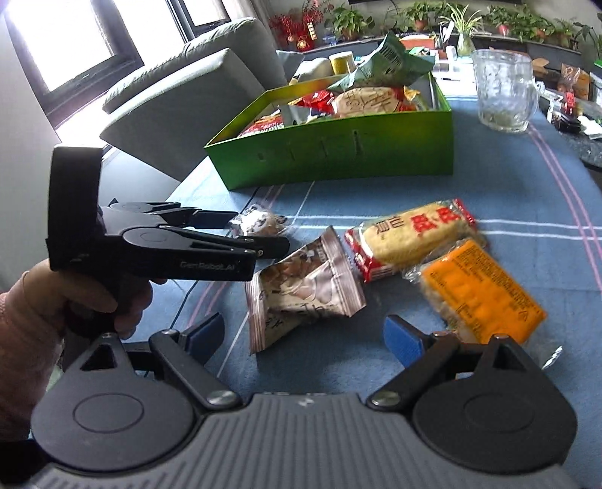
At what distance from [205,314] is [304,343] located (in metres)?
0.094

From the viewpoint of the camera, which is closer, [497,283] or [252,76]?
[497,283]

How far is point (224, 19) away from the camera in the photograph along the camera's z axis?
164.8 cm

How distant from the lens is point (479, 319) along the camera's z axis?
0.116 meters

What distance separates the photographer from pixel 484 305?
0.119m

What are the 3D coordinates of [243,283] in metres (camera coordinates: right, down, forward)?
(-0.050, 0.028, 0.231)

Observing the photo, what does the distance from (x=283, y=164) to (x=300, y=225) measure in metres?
0.083

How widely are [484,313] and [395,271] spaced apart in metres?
0.071

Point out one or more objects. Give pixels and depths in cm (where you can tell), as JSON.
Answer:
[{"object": "glass mug", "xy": [504, 90]}, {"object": "orange packet", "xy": [478, 290], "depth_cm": 12.5}, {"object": "brown packet", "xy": [305, 286], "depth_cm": 18.7}, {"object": "green box", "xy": [339, 158], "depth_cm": 27.2}, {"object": "round snack", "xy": [260, 222], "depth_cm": 24.0}, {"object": "grey sofa", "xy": [181, 94], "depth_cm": 54.5}]

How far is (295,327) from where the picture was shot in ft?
0.609

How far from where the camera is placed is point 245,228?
9.51 inches

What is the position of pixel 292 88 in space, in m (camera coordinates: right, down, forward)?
(-0.020, -0.270, 0.413)

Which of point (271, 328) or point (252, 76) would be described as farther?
point (252, 76)

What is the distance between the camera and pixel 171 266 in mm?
147

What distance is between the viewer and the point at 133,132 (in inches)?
26.42

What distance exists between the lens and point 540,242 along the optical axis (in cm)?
16.1

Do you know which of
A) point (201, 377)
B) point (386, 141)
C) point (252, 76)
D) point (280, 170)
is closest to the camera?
point (201, 377)

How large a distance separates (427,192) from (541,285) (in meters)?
0.134
